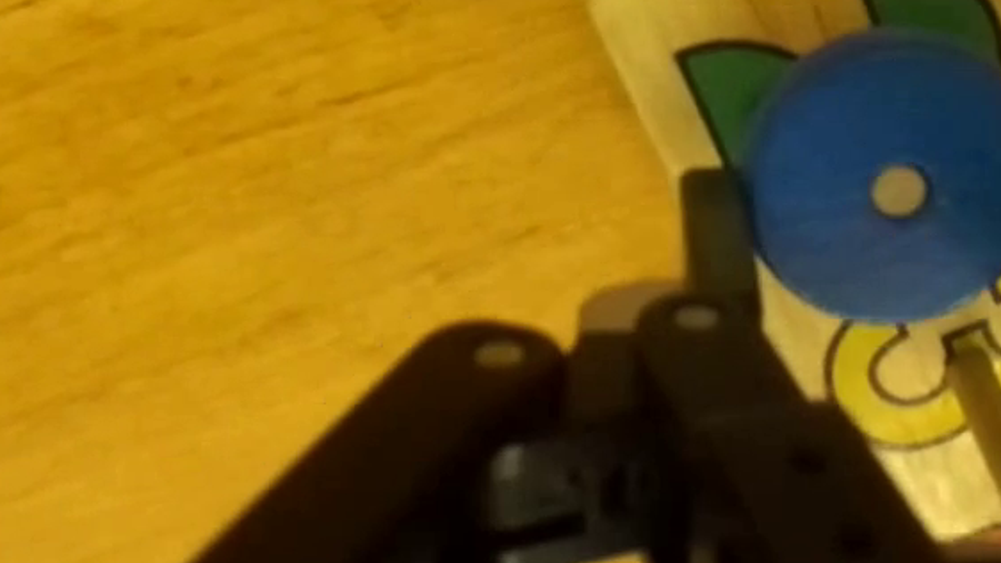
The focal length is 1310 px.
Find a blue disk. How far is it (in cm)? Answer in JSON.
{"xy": [886, 102], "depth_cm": 16.2}
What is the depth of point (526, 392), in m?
0.112
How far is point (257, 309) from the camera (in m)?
0.197
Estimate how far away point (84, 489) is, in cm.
20.6
